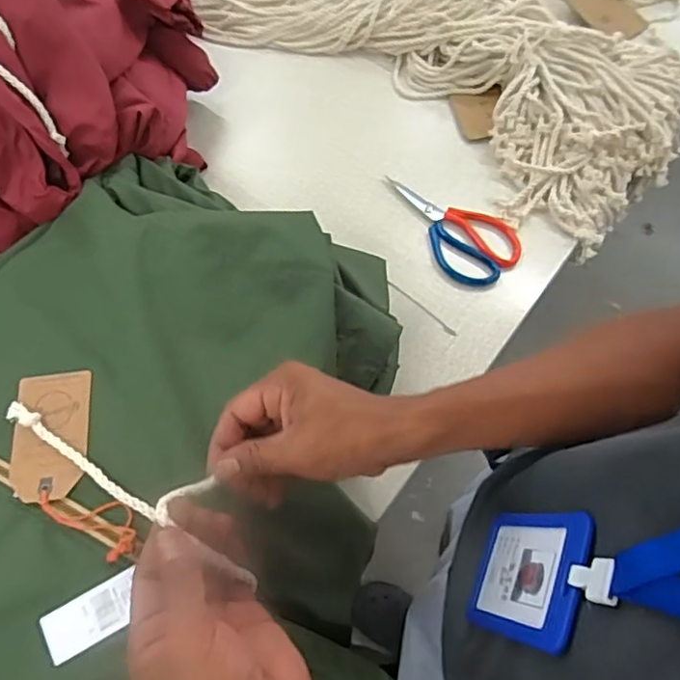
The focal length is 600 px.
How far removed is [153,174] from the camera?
0.611 metres

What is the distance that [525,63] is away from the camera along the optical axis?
0.779 meters

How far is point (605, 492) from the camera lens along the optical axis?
31.6cm

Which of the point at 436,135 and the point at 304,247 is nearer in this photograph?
the point at 304,247

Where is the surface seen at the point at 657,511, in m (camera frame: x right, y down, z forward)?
(0.131, 0.068, 0.264)

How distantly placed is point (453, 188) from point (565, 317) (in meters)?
0.922

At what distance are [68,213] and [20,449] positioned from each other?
236 millimetres

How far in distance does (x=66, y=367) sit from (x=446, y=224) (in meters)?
0.468

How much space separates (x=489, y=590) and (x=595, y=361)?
0.159m

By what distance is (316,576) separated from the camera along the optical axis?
1.729 feet

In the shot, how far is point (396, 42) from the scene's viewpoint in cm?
84.8

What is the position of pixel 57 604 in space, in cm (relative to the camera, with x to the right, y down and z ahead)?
(-19.8, 17.9, 42.4)

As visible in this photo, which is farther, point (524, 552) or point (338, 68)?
point (338, 68)

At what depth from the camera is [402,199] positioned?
75.9cm

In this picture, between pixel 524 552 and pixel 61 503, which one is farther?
pixel 61 503

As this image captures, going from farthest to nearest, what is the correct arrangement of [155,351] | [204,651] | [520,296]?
[520,296]
[155,351]
[204,651]

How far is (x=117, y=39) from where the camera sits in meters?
0.611

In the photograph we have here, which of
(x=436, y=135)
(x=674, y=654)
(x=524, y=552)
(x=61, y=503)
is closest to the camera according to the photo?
(x=674, y=654)

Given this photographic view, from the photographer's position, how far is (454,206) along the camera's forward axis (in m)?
0.749

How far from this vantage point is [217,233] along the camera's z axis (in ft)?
1.735

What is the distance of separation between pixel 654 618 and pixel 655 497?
0.152 feet

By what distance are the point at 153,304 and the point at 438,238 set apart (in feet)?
1.210

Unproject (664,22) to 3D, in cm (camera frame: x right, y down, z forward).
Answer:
(51.4, -51.4, 92.9)
